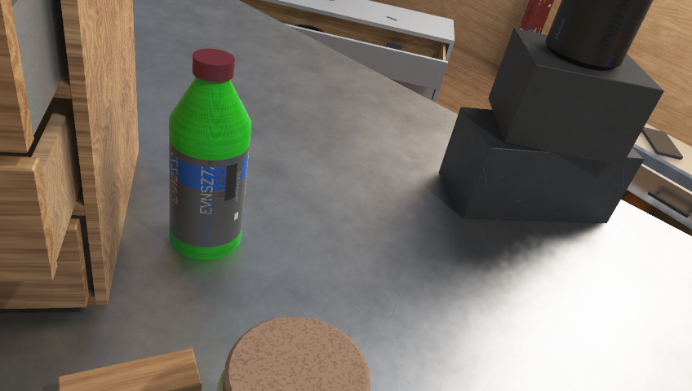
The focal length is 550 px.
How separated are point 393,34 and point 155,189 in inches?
54.45

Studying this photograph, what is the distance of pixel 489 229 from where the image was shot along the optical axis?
1.926ft

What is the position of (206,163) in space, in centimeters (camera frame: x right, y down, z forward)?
(-10.5, -2.4, 41.5)

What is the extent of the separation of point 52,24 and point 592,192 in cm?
53.7

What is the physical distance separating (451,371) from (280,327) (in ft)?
0.66

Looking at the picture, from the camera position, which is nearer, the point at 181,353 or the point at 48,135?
the point at 48,135

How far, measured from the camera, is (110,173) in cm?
40.9

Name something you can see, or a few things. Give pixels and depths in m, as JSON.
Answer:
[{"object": "bottle", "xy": [208, 160], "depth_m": 0.414}, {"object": "box", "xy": [570, 102], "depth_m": 0.527}]

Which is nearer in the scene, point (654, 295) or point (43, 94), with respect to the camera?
point (43, 94)

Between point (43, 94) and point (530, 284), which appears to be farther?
point (530, 284)

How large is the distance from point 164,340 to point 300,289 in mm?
117

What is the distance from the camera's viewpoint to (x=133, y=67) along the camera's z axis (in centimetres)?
51.9

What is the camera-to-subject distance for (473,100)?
2.69 metres

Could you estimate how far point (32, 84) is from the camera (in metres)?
0.26

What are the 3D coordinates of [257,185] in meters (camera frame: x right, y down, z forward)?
(-0.093, -0.011, 0.575)

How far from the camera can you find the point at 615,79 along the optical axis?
20.27 inches

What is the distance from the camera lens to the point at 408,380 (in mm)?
410

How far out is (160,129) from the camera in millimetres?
629
